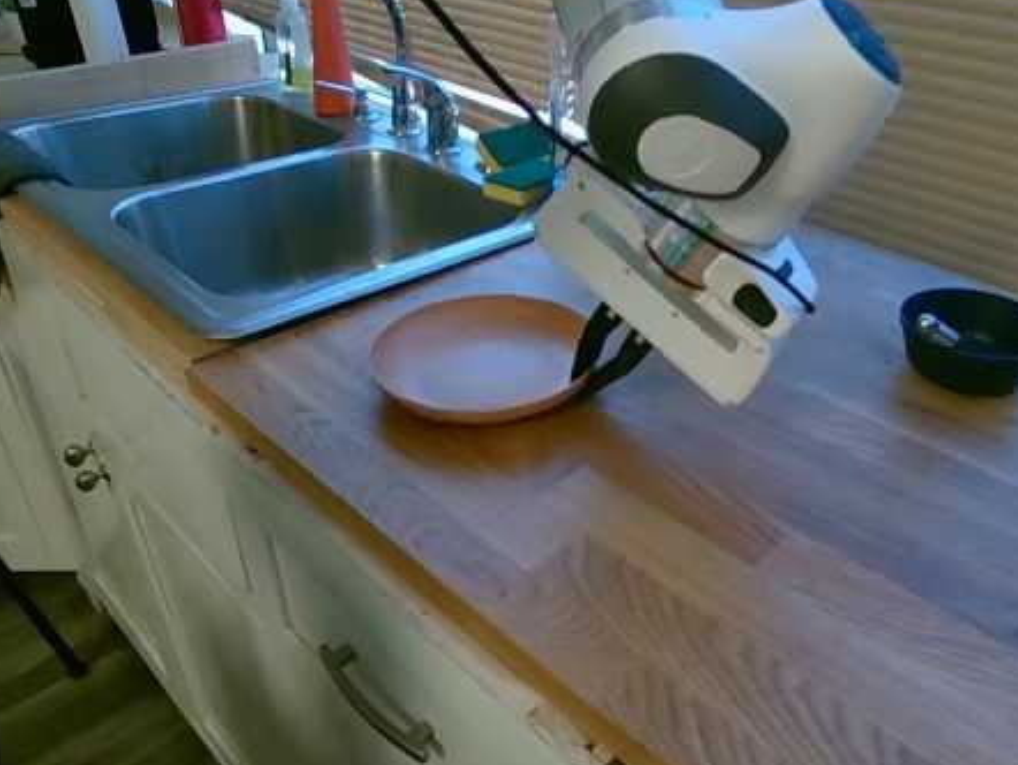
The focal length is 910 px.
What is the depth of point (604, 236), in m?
0.63
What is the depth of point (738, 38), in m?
0.47
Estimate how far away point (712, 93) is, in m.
0.46
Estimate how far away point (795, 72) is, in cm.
47.4
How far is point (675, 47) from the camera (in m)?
0.45
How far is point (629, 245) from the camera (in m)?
0.62
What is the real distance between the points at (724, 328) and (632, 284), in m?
0.07
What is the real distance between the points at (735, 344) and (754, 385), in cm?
3.1
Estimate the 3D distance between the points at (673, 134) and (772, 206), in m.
0.10
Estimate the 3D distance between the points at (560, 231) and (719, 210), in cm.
13.8
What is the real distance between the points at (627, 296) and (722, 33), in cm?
21.5
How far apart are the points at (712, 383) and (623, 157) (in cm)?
20.9
